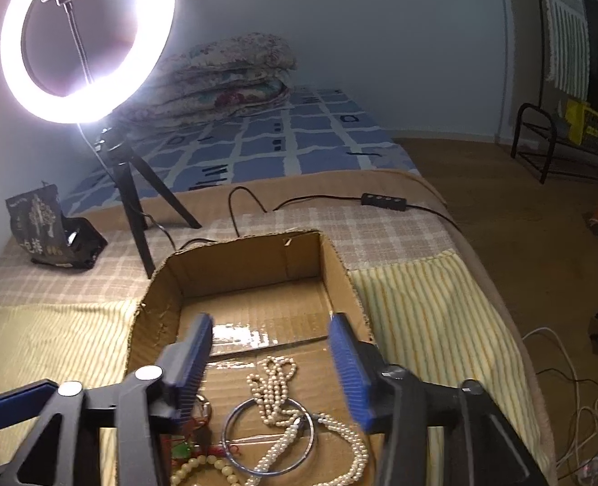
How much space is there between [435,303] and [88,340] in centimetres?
38.7

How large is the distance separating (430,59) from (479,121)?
1.766ft

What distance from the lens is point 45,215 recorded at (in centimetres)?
30.1

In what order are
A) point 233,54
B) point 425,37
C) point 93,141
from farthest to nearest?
point 425,37
point 233,54
point 93,141

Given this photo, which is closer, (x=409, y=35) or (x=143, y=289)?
(x=143, y=289)

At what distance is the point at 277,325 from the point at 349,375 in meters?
0.17

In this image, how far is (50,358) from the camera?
0.719ft

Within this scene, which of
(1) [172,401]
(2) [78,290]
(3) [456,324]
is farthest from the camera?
(2) [78,290]

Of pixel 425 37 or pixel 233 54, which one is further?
pixel 425 37

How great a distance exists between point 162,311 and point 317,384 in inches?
6.20

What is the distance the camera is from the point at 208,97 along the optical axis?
909mm

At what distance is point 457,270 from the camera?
0.904 ft

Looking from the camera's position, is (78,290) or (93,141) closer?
(93,141)

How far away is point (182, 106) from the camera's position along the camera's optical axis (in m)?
0.91

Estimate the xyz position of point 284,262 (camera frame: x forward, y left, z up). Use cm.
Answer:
(28.1, 1.5, -2.0)

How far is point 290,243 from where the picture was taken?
26.8 cm

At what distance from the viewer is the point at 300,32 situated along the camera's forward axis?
113.7 centimetres

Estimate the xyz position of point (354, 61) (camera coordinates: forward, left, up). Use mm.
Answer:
(1245, -319, 970)

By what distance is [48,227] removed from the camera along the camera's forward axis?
0.31 meters

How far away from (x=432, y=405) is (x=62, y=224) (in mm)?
453

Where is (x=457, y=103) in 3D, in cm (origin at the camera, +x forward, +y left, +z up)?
(136.3, -100.1, 85.5)

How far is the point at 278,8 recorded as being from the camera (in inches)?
41.04

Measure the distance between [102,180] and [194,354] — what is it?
86.0cm
